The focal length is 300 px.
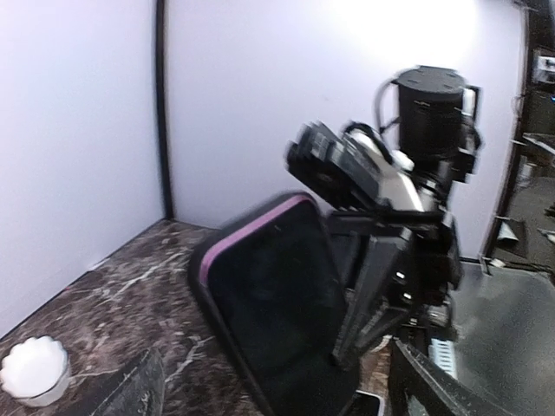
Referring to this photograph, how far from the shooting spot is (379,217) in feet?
0.595

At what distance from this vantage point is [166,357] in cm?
44.8

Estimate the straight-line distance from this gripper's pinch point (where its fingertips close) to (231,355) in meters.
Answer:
0.024

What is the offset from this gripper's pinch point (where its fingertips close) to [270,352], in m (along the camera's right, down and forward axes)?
(-0.003, 0.008, 0.027)

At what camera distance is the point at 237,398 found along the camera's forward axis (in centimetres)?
38.7

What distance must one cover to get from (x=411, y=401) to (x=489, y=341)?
1.910 feet

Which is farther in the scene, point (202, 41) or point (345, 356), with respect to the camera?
point (202, 41)

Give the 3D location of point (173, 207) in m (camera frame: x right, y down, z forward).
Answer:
(-0.338, -0.005, 1.007)

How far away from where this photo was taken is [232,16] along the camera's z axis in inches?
27.24

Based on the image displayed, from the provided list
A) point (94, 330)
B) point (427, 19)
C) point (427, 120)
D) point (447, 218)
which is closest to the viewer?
point (447, 218)

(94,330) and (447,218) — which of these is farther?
(94,330)

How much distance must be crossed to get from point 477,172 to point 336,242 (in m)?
0.664

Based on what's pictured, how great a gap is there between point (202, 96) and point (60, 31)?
0.449m

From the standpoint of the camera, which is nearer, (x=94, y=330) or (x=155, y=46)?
(x=94, y=330)

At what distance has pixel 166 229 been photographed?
2.856 ft

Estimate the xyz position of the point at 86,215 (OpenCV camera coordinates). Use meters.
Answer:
(-0.468, 0.016, 0.658)

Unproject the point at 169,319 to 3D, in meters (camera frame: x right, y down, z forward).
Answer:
(-0.197, 0.215, 0.532)

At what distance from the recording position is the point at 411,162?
216 millimetres

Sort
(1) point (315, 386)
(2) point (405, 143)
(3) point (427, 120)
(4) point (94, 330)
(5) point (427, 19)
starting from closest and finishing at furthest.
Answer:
(1) point (315, 386) → (3) point (427, 120) → (2) point (405, 143) → (4) point (94, 330) → (5) point (427, 19)

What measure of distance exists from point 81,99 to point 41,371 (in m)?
0.591

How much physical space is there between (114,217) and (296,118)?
0.568 m

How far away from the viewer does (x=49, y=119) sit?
50.8 centimetres

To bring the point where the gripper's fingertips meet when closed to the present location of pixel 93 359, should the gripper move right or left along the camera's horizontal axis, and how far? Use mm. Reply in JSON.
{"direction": "left", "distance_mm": 315}

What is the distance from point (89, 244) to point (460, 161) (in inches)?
31.37

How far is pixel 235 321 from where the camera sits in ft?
0.352

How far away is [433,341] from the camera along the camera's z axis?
47.4 cm

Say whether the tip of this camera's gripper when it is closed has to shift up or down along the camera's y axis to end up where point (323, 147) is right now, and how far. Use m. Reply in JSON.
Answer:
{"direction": "up", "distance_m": 0.084}
